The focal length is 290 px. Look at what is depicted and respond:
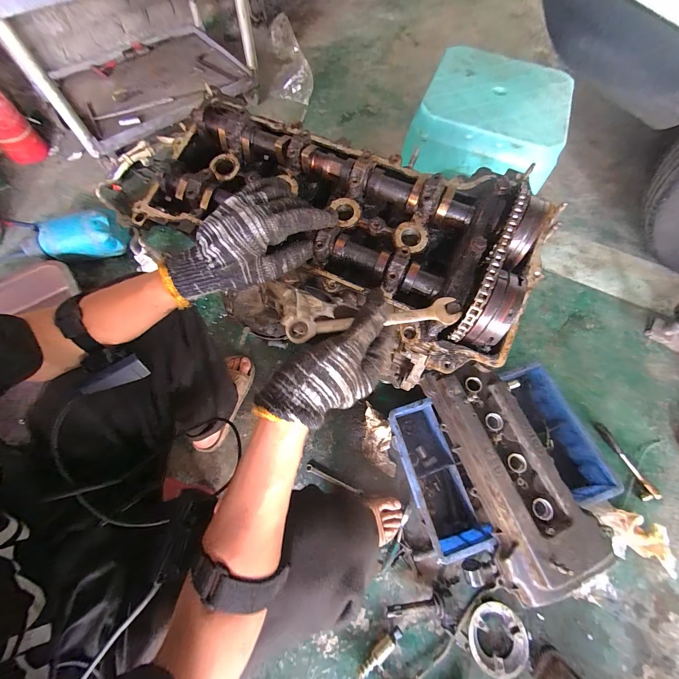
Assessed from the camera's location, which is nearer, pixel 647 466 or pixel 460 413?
pixel 460 413

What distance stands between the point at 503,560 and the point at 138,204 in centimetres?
84.6

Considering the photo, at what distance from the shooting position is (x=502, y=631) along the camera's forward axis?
1.996 ft

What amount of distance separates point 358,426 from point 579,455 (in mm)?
532

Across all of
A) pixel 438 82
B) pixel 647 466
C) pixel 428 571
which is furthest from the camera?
pixel 647 466

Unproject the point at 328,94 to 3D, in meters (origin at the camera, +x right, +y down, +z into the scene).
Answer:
(-0.047, -1.017, 1.190)

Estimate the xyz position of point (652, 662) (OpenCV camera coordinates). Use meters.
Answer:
(0.660, 0.681, 0.604)

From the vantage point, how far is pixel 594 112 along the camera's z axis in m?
1.132

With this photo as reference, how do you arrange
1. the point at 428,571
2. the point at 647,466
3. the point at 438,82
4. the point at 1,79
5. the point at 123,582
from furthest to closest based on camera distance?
the point at 1,79
the point at 647,466
the point at 428,571
the point at 438,82
the point at 123,582

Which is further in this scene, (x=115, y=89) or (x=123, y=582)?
(x=115, y=89)

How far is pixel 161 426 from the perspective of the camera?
17.19 inches

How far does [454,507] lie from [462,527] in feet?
0.180

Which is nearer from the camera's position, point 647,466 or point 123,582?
point 123,582

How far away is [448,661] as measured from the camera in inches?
23.40

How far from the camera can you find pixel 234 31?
1.248 m

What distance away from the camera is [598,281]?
0.975m

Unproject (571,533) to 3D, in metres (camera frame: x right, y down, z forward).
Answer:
(0.429, 0.359, 0.531)

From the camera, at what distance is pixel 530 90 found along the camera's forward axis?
1.933 feet

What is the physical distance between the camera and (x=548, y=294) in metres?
0.934

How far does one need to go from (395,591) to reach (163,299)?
753 mm

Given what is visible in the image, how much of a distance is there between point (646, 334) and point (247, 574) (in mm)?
1191

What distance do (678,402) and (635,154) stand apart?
3.107ft

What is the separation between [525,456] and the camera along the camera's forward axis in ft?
1.961
